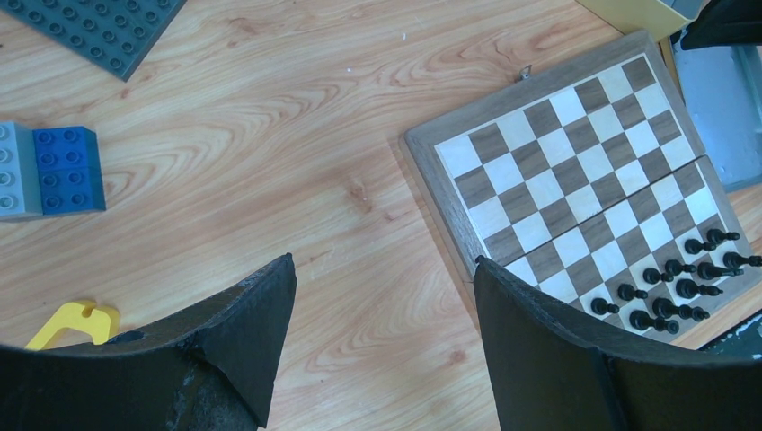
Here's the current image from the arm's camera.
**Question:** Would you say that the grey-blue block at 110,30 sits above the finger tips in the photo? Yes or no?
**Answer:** yes

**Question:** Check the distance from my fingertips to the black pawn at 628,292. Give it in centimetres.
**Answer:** 31.4

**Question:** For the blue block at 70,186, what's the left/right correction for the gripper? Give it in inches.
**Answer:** left 9.2

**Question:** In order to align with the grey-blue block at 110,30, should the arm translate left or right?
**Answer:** left

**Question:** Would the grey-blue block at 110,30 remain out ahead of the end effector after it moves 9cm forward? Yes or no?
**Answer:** yes

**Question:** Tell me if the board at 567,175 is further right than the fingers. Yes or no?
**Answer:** yes

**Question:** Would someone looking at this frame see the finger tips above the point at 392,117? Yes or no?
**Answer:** no

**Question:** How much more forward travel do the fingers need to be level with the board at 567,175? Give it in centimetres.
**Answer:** 17.9

